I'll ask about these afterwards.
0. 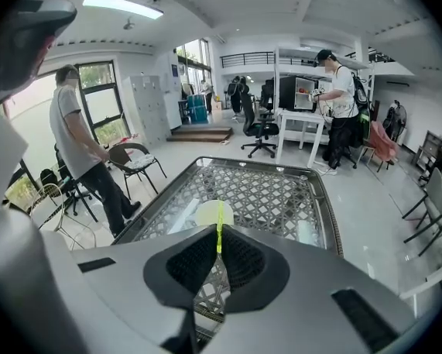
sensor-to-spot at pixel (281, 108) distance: 5 ft.
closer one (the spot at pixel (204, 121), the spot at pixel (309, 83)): The spot at pixel (309, 83).
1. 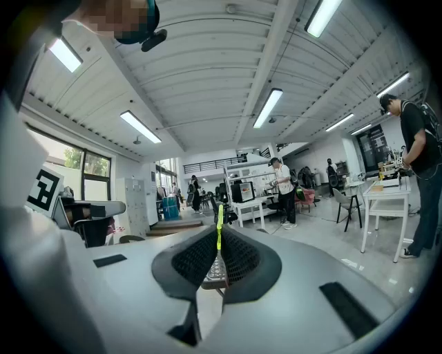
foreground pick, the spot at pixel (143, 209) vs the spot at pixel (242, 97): The spot at pixel (242, 97).
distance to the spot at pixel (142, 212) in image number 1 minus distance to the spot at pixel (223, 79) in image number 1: 5 ft.
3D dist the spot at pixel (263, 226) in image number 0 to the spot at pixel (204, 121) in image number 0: 13 ft.
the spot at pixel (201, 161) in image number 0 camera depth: 2 ft.
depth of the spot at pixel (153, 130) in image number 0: 9 ft.
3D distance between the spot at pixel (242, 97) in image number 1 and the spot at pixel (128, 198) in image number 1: 12 ft.
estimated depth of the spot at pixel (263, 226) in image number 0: 1 ft.
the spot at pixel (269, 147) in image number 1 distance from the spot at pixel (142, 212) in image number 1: 17 ft.
